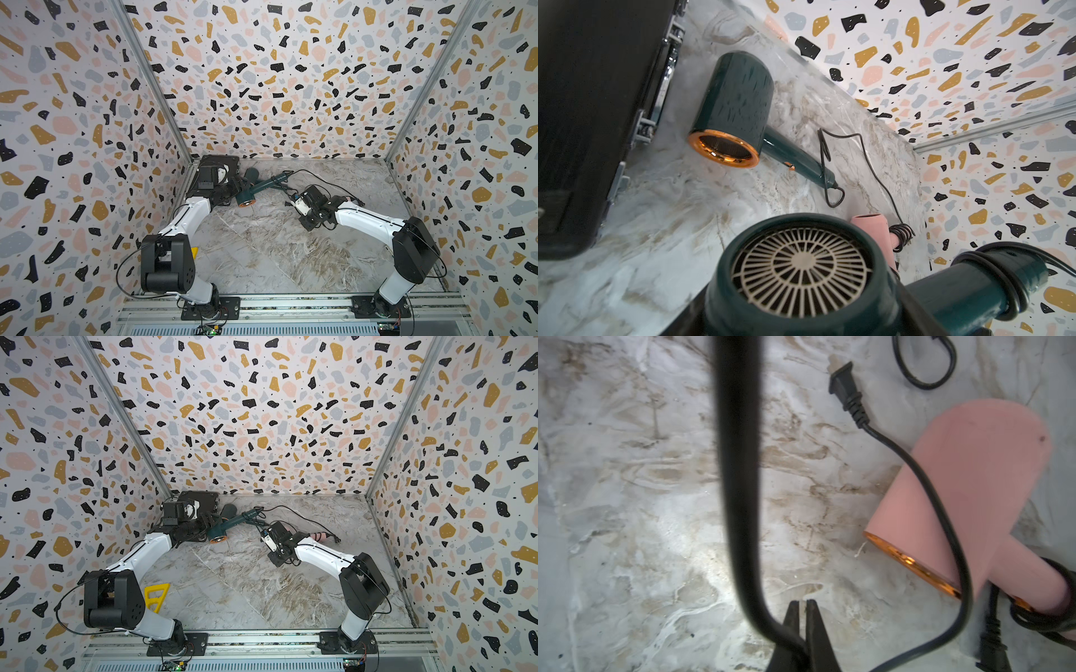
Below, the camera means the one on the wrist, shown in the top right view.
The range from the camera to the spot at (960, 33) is 366 millimetres.
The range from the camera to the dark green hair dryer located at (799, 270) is 75 millimetres.
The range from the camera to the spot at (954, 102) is 556 millimetres.
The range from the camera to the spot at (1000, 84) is 487 millimetres.
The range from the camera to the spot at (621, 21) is 146 millimetres.
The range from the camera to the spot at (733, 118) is 185 millimetres.
